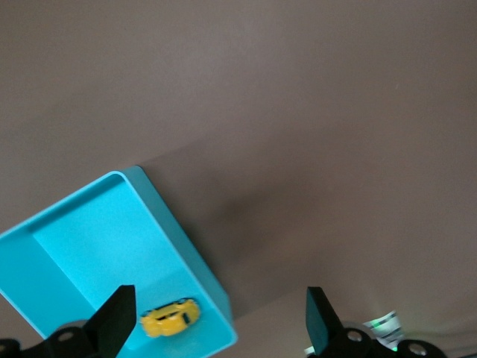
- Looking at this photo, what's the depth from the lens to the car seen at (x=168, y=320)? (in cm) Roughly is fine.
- It's 50 centimetres away.
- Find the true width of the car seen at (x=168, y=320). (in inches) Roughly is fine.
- About 2 inches, judging by the image.
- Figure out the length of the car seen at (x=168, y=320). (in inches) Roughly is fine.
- Around 4 inches, longest side.
